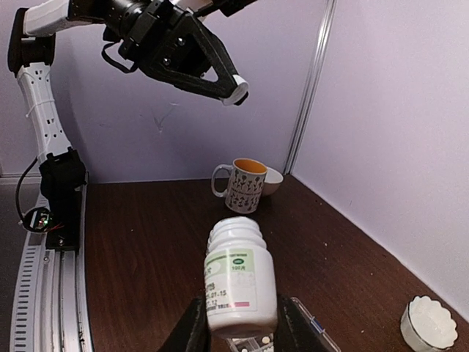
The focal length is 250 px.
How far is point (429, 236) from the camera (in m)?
0.504
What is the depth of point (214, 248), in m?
0.098
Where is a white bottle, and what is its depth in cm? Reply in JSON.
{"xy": [239, 278], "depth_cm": 8.2}
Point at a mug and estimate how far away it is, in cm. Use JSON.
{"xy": [248, 172], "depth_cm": 57.2}
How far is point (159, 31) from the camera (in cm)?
18.4
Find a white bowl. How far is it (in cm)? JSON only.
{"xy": [427, 324], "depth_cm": 34.0}
